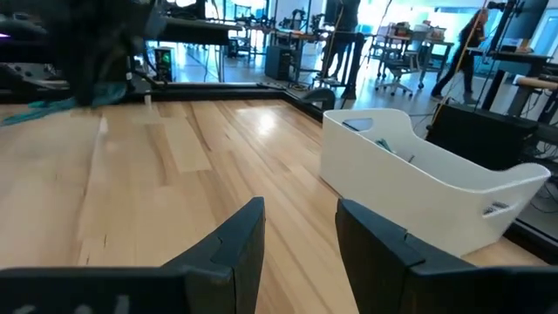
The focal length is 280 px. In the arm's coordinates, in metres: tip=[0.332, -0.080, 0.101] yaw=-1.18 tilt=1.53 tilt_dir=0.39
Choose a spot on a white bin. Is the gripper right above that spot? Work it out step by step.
White bin: pixel (418, 174)
Where the gripper would land: below the picture
Error right in the picture ~ 0.110 m
Error up in the picture ~ 0.114 m
Picture right, in the arm's axes = (cos(yaw), sin(yaw)) = (cos(-1.18), sin(-1.18)) = (0.381, -0.925)
Picture up, in the arm's axes = (-sin(yaw), cos(yaw)) = (0.925, 0.381)
Move = error right * picture right + error up * picture up = 0.110 * (0.381, -0.925) + 0.114 * (0.925, 0.381) = (0.147, -0.058) m
Goal = tip + move = (0.332, -0.080) + (0.147, -0.058) = (0.479, -0.138) m
Distance to move = sqrt(0.147**2 + (-0.058)**2) = 0.158 m
Lined up (within 0.02 m)? 0.158 >= 0.02, so no
